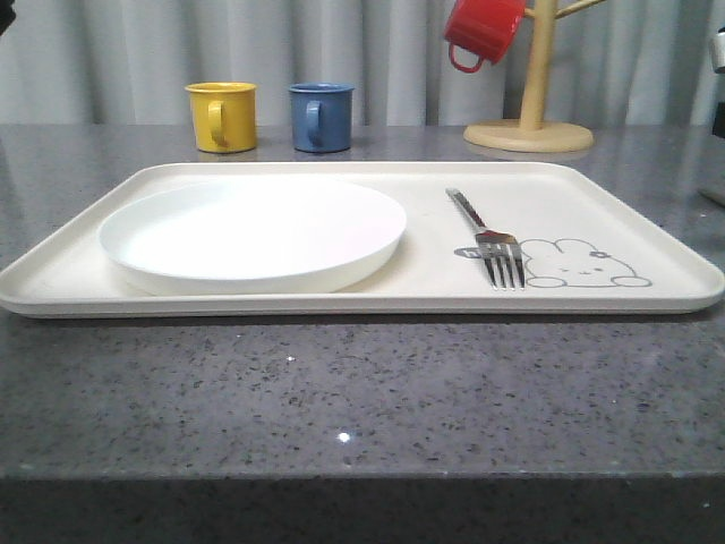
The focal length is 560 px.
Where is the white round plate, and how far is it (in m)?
(152, 240), 0.362 m
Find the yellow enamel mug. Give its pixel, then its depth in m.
(223, 111), 0.589 m
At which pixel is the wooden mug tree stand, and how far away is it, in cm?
(529, 133), 66.5 cm
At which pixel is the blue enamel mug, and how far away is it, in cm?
(321, 110), 59.2 cm
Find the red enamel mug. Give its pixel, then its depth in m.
(486, 28), 0.608 m
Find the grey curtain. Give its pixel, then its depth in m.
(64, 62), 0.747 m
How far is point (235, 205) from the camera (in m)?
0.420
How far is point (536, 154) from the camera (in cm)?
61.7
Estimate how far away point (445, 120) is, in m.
0.789
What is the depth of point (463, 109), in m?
0.771
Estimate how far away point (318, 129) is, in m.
0.598
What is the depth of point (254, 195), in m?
0.426
